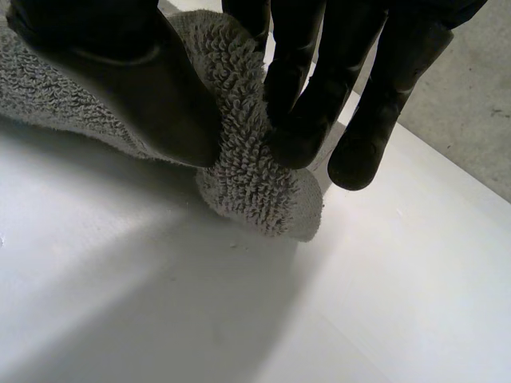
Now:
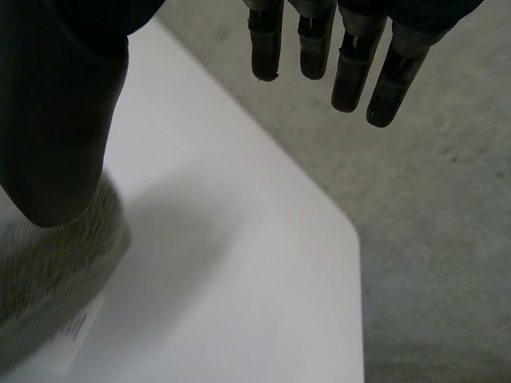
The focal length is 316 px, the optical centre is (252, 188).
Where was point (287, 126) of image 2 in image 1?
[460, 141]
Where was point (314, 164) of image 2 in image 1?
[498, 177]
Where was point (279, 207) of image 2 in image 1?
[479, 215]
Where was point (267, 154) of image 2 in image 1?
[446, 169]
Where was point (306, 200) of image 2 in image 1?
[501, 212]
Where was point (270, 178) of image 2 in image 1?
[459, 189]
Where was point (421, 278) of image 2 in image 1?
out of view
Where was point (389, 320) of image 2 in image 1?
out of view
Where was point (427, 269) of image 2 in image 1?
out of view
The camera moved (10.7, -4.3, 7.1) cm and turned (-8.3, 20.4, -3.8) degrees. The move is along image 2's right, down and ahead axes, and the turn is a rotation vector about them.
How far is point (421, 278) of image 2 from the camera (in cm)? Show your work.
Same point in image 1: out of view, so can't triangulate
Depth: about 64.6 cm
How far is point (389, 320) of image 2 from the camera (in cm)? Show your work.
Same point in image 1: out of view, so can't triangulate
Depth: about 71.3 cm
